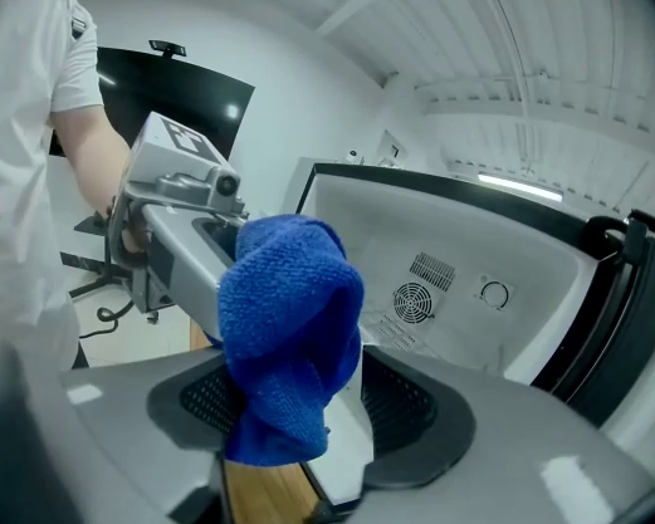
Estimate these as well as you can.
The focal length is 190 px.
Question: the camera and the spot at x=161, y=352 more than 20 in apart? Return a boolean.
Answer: true

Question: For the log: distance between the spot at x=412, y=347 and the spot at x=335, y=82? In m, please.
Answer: roughly 2.167 m

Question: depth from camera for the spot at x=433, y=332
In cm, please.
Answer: roughly 33.2 cm

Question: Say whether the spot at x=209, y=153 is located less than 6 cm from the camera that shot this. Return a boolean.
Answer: false

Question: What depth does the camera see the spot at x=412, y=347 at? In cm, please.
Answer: roughly 35.7 cm

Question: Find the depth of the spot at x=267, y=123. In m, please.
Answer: roughly 1.299 m

